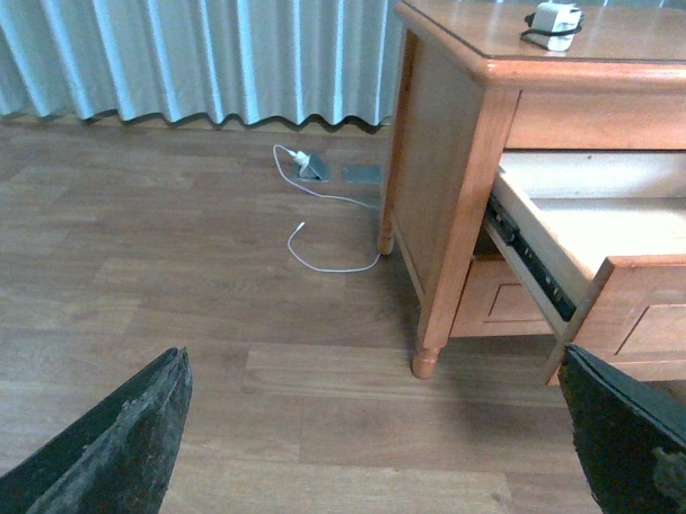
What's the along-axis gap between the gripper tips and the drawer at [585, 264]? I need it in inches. 9.7 in
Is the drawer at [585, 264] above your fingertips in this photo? yep
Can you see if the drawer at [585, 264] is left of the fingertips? nope
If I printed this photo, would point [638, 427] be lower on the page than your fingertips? yep
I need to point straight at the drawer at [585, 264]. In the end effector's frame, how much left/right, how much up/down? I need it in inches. right: 8.1 in, down: 4.1 in
